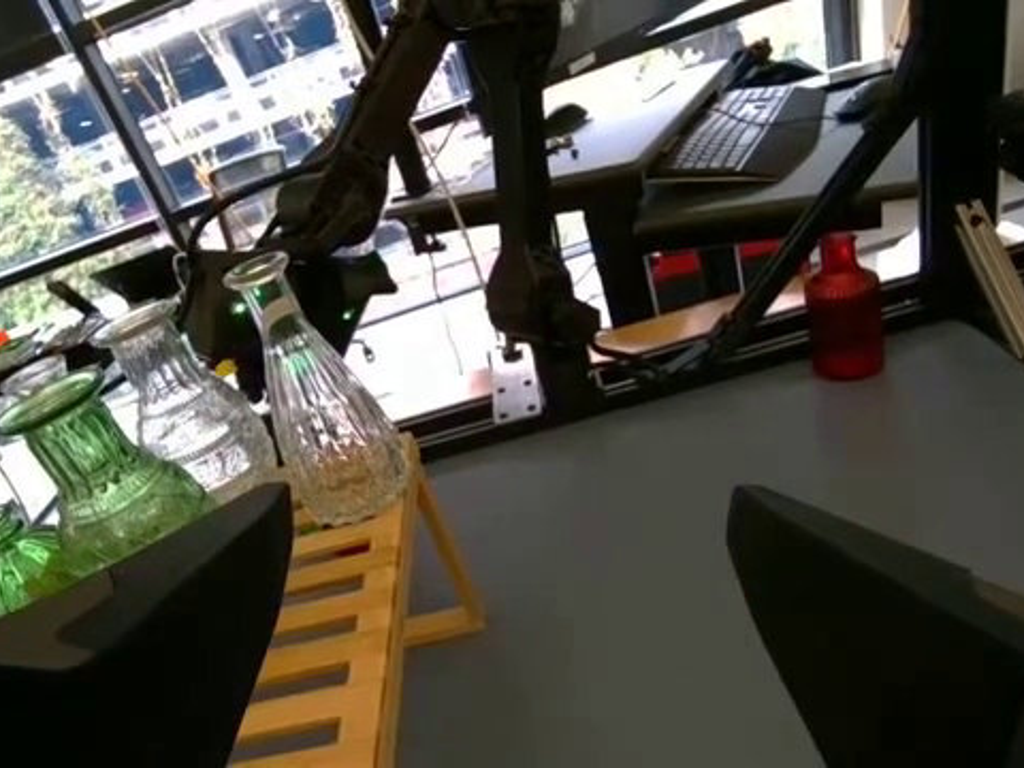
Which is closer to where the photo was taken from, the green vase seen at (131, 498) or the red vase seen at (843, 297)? The green vase
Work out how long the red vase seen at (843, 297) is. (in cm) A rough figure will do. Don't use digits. Thirteen centimetres
